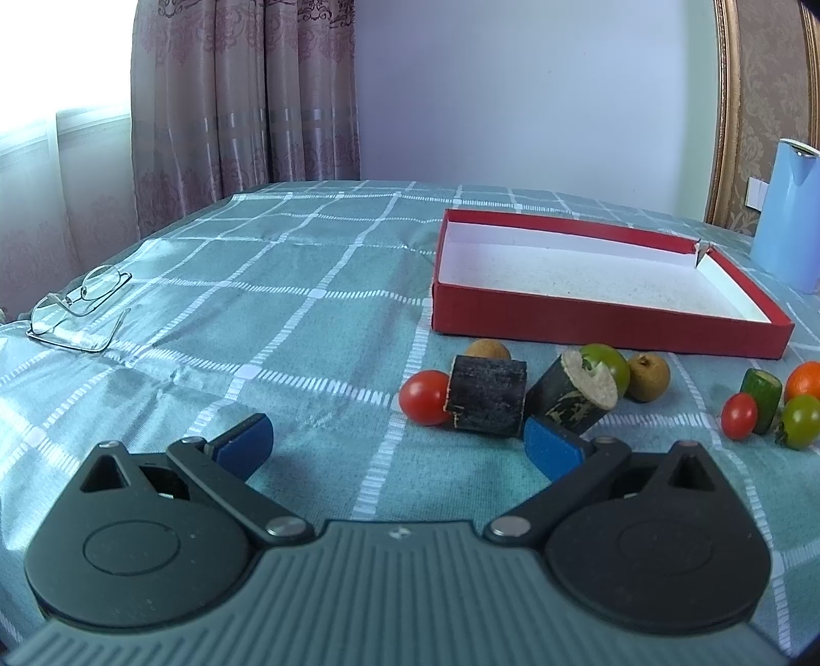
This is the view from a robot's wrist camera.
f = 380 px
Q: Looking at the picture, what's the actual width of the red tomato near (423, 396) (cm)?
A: 2.2 cm
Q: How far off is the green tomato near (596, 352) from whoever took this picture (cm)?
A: 17.7 cm
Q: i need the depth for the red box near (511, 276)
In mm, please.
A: 316 mm
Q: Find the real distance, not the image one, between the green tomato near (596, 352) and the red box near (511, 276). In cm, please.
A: 15.0 cm
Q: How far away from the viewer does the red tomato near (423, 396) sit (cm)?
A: 16.9 cm
